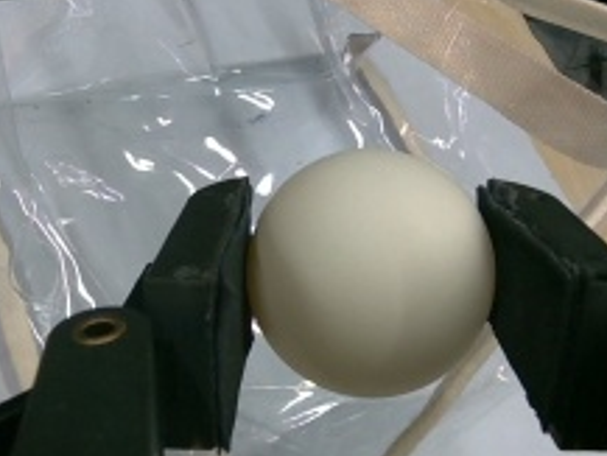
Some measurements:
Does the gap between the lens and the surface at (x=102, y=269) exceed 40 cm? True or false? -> False
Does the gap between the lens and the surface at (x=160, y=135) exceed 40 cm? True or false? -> False
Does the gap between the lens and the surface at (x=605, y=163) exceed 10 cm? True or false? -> True
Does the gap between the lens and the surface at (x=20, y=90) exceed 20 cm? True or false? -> True
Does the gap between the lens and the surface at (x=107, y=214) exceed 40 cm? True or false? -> False
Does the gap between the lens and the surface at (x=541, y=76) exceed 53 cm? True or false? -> False
